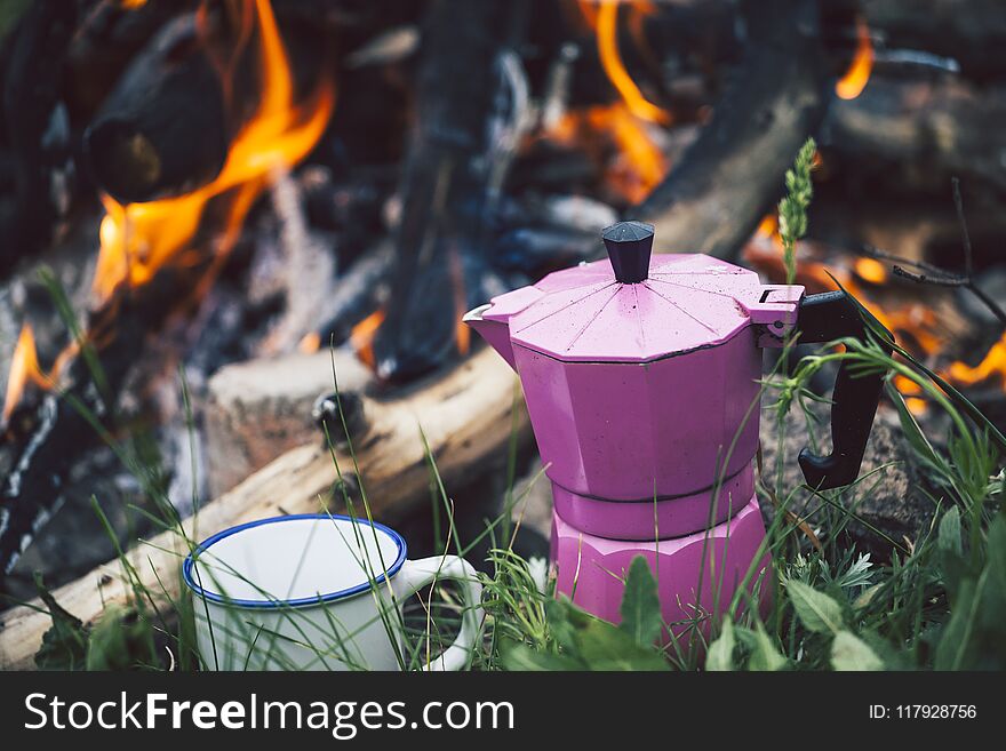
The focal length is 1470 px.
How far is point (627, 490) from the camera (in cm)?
54.5
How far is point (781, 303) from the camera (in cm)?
52.6
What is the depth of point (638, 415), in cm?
52.7
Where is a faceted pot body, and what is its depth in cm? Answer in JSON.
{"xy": [646, 421], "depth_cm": 52.7}
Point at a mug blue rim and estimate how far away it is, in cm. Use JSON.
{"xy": [296, 600], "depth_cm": 50.8}
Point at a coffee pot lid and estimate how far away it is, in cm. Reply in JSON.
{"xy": [638, 304], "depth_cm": 53.5}
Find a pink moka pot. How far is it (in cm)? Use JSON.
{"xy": [663, 414], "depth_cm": 52.7}
